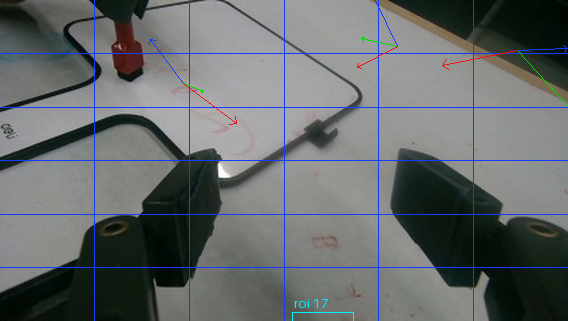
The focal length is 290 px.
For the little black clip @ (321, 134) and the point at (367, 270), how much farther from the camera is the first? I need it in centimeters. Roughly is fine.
6cm

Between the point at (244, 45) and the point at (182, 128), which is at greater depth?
the point at (244, 45)

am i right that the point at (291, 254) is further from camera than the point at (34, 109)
no

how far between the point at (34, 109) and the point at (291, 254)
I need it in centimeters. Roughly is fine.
17cm

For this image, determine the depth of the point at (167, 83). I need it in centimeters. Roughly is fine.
21cm

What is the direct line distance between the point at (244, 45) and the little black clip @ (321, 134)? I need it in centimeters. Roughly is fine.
12cm

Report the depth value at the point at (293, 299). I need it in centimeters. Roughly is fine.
13cm

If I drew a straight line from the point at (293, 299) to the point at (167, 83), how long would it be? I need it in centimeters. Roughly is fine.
17cm

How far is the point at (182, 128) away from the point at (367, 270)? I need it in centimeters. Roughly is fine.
14cm

